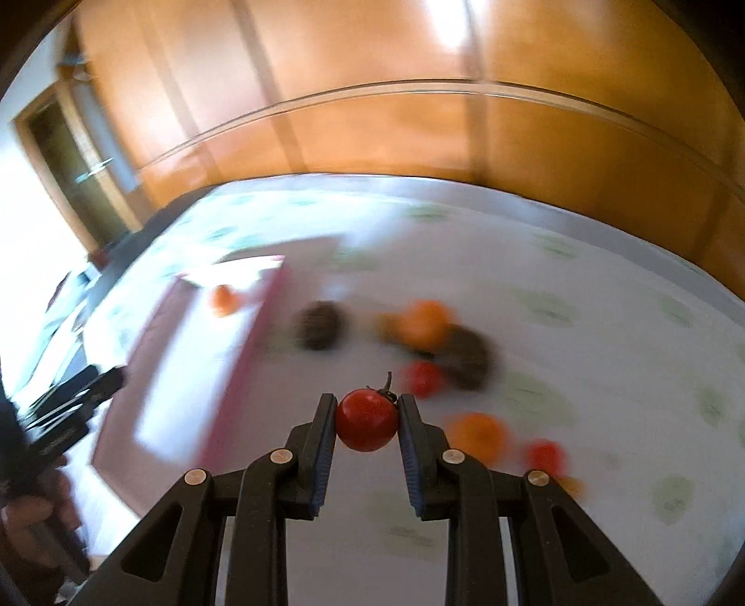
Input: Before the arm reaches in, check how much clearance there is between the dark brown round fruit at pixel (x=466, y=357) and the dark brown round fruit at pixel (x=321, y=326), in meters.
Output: 0.081
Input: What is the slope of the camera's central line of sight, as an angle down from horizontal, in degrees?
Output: 48
